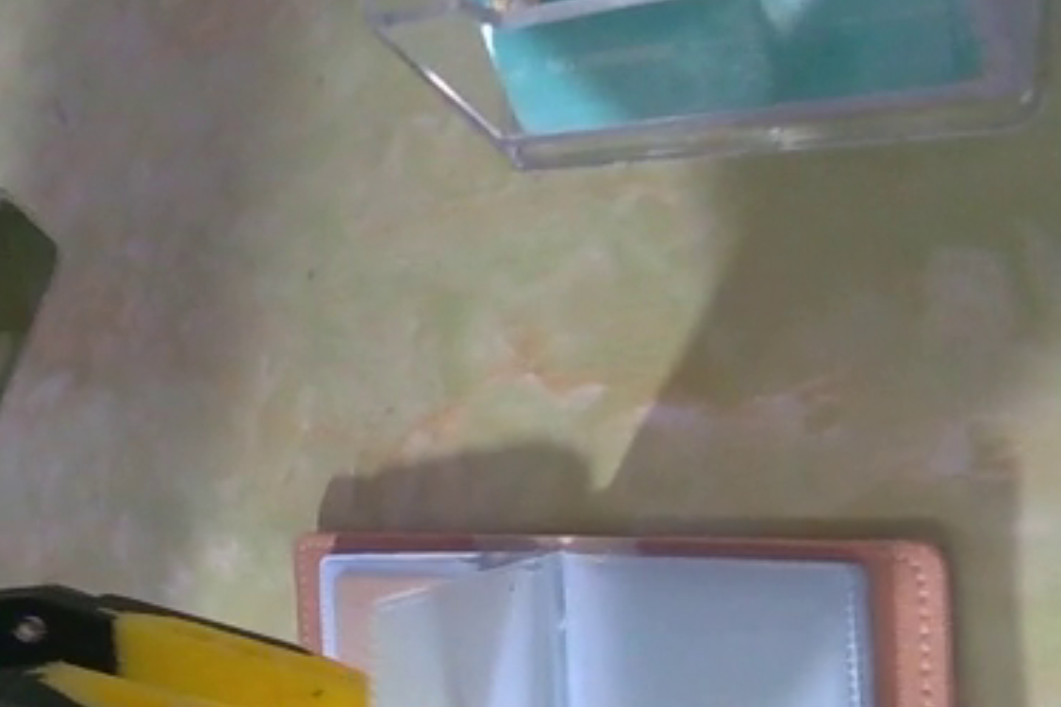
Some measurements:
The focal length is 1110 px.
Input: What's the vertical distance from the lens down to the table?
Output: 7.1 in
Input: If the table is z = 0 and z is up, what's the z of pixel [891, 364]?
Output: 0.0 in
